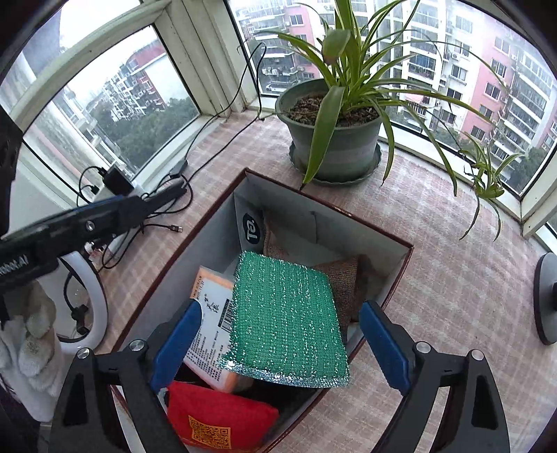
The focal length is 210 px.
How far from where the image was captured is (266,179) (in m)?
0.211

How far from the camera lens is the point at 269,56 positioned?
0.328 meters

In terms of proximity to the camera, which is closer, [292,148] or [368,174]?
[368,174]

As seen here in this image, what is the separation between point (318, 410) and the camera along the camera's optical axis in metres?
0.188

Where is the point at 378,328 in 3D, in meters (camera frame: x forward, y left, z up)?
(0.085, -0.045, -0.039)

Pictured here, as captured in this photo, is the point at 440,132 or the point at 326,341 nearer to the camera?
the point at 326,341

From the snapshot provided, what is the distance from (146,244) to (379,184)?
41.4 centimetres

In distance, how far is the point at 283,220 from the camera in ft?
0.876

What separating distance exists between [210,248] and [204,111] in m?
0.419

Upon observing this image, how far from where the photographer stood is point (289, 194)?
0.207 metres

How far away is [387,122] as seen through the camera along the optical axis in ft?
0.587

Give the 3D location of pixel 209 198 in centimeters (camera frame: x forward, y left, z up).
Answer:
(35.6, 12.0, 7.5)

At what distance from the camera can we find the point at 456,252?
0.738ft

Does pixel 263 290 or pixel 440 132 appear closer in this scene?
pixel 263 290

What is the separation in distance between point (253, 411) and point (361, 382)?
0.445ft

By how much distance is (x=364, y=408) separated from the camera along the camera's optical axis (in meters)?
0.177

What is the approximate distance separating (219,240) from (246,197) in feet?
0.192
